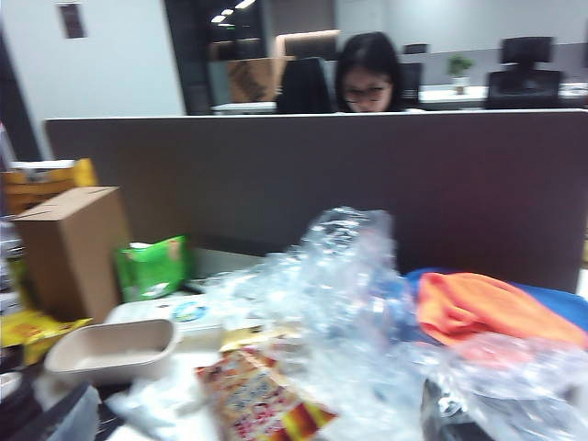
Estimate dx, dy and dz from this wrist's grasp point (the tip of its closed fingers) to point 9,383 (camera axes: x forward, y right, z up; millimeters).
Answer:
(250, -232, -99)

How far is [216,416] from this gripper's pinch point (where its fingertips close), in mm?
479

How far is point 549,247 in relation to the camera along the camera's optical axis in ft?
2.158

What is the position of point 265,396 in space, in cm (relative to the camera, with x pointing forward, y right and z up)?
(50.7, -4.0, -21.4)

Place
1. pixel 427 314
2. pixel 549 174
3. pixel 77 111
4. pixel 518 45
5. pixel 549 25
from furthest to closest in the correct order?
pixel 77 111, pixel 549 25, pixel 518 45, pixel 549 174, pixel 427 314

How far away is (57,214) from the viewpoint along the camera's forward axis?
682 millimetres

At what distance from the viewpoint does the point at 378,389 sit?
1.542ft

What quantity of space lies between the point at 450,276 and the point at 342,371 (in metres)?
0.216

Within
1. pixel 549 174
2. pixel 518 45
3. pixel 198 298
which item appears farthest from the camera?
pixel 518 45

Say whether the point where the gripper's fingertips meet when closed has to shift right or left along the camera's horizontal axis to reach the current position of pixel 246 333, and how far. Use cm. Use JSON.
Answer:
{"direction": "left", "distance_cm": 7.1}

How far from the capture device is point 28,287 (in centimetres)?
79.4

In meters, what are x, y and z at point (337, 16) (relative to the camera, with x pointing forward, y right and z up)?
(4.201, 0.383, 2.033)

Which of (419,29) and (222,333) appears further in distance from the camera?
(419,29)

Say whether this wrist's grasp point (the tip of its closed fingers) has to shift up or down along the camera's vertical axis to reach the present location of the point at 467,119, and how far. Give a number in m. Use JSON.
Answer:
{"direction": "up", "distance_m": 0.187}

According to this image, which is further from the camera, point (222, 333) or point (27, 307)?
point (27, 307)

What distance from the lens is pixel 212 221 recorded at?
90.6cm

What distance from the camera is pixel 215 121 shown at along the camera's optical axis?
2.633 feet

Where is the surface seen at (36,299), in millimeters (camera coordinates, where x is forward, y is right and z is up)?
(805, -504, -153)

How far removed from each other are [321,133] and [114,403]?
0.522m

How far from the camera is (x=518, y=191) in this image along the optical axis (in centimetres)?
64.4

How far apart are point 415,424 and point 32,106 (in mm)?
4113

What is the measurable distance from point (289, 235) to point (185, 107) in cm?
407.6

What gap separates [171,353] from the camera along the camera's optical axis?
0.627 metres

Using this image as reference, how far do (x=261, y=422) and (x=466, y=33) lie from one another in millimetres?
4117

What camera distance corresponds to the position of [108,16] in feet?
12.843

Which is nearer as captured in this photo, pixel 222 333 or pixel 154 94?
pixel 222 333

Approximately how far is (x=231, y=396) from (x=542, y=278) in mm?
519
